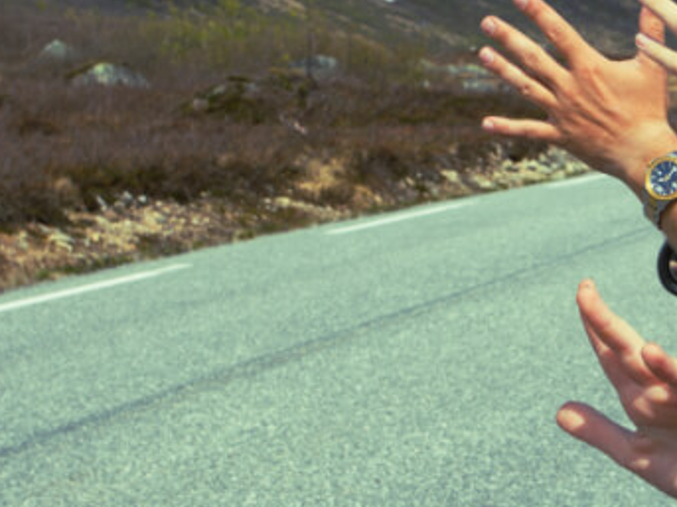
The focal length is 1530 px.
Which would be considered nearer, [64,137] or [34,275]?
[34,275]

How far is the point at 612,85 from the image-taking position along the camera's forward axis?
1796 millimetres

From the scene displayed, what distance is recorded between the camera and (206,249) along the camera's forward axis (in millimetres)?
12450

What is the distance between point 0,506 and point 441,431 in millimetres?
1414

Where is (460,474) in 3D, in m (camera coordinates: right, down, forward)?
(0.37, 0.67, 4.69)

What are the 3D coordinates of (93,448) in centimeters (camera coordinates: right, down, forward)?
(-80, 65, 540)

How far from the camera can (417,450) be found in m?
5.01

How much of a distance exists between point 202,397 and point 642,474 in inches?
199

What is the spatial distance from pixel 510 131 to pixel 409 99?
88.4 ft

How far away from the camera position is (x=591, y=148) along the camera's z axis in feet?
6.08

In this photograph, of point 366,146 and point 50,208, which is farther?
point 366,146

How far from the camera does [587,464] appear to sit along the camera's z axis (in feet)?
15.7

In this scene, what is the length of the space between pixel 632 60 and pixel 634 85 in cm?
3

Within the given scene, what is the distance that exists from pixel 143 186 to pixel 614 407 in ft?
32.2

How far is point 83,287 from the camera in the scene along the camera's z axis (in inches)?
394

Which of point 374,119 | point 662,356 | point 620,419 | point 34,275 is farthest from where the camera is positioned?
point 374,119

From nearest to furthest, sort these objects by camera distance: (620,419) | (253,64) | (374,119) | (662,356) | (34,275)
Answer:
(662,356), (620,419), (34,275), (374,119), (253,64)

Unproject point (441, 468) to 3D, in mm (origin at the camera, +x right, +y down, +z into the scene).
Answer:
(318, 665, 4777)

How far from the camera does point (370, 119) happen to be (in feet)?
83.3

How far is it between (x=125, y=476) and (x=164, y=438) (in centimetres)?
46

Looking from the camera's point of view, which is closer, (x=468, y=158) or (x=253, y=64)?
(x=468, y=158)

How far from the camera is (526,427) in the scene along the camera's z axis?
17.3 feet

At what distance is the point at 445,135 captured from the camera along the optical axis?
20.9m
